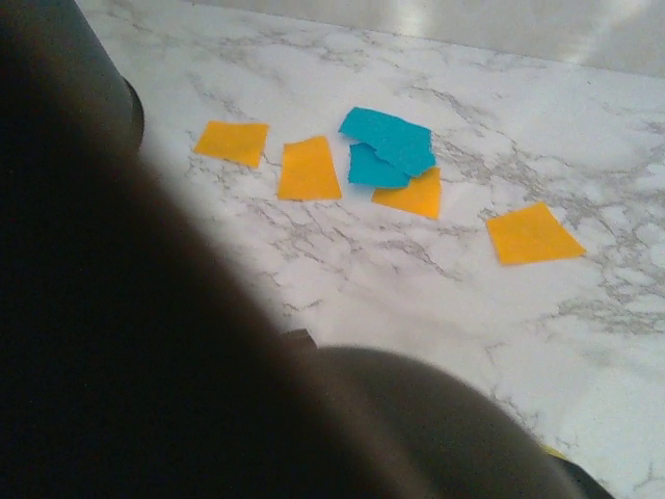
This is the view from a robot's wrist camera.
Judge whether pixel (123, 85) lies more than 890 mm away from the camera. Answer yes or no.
No.
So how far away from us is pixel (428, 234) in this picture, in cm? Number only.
31.3
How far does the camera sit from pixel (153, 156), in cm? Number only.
36.2
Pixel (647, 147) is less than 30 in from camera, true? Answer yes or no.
Yes.
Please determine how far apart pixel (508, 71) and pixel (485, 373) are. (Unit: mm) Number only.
293
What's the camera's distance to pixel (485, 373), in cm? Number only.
26.3
